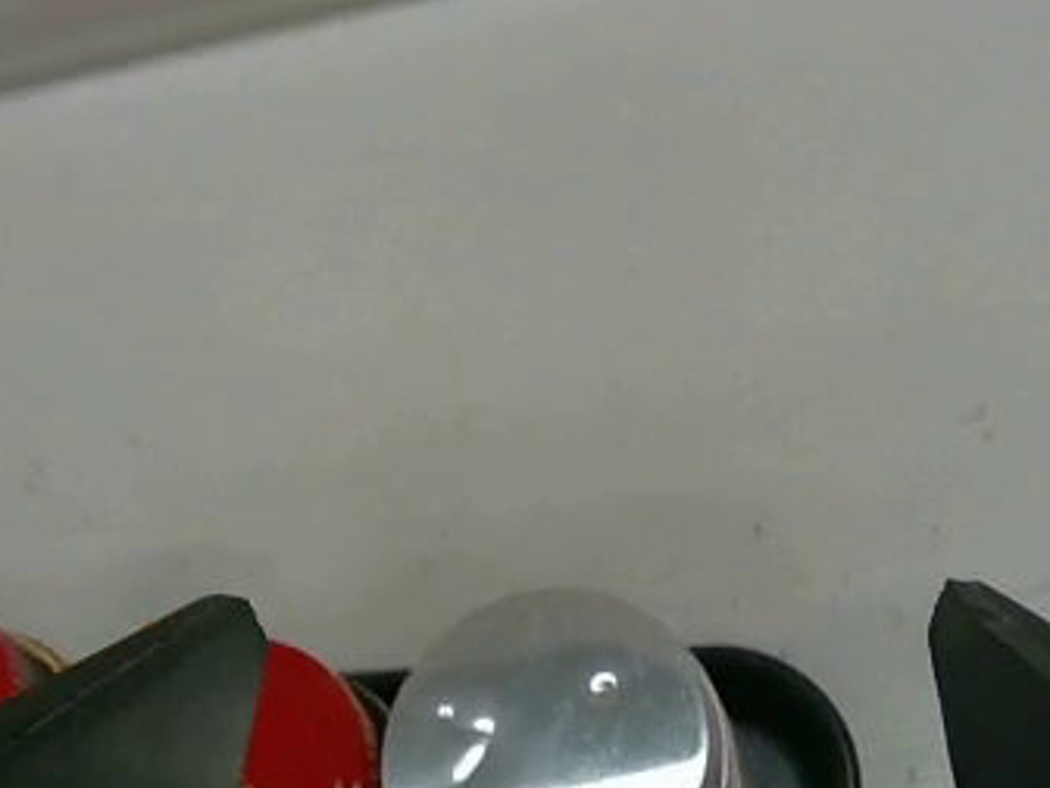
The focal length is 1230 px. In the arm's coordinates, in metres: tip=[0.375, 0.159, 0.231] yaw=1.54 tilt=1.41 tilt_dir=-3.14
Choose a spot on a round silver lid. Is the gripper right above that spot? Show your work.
Round silver lid: pixel (554, 742)
Where the gripper would land: (697, 759)
Offset right in the picture ≈ -0.024 m
Offset up in the picture ≈ 0.004 m
Picture right, in the arm's axes = (cos(yaw), sin(yaw)) = (cos(1.54), sin(1.54)) = (0.031, 1.000)
Picture up, in the arm's axes = (-sin(yaw), cos(yaw)) = (-1.000, 0.031)
Move = offset right × picture right + offset up × picture up = -0.024 × (0.031, 1.000) + 0.004 × (-1.000, 0.031) = (-0.005, -0.024) m
New position = tip + move = (0.375, 0.159) + (-0.005, -0.024) = (0.370, 0.135) m
Length of the move = √((-0.005)² + (-0.024)²) = 0.025 m
Lined up (within 0.02 m)? 0.025 ≥ 0.02, so no
